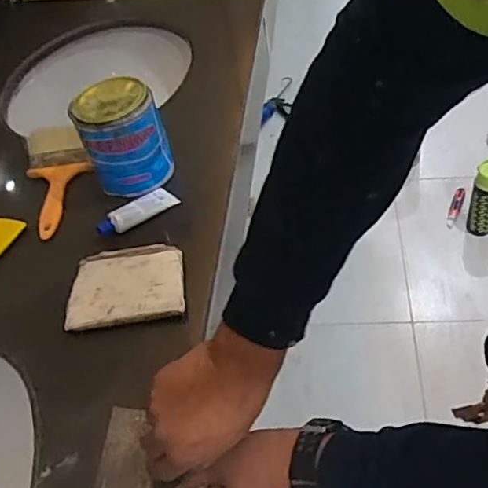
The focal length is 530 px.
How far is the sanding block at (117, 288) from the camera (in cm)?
62.3
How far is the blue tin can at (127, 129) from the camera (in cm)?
72.8
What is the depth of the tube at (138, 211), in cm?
70.7
